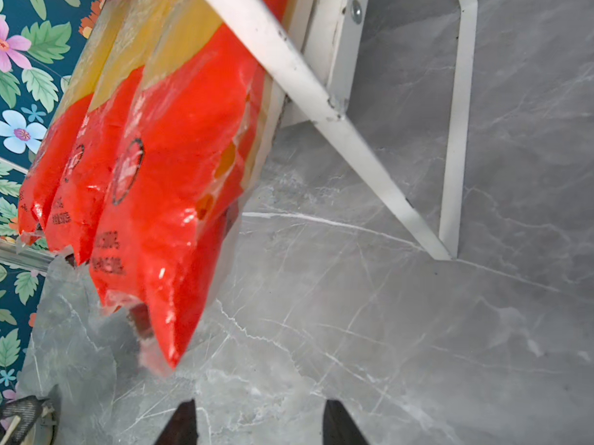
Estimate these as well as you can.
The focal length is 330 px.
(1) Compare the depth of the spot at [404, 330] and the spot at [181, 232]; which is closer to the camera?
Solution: The spot at [181, 232] is closest.
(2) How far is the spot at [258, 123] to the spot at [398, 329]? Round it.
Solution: I'd say 18 cm.
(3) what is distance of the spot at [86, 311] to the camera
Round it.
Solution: It's roughly 51 cm from the lens.
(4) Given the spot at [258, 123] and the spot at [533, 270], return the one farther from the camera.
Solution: The spot at [533, 270].
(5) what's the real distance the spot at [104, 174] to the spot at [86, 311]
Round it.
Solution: Approximately 48 cm.
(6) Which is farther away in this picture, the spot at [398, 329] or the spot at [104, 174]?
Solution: The spot at [398, 329] is further away.
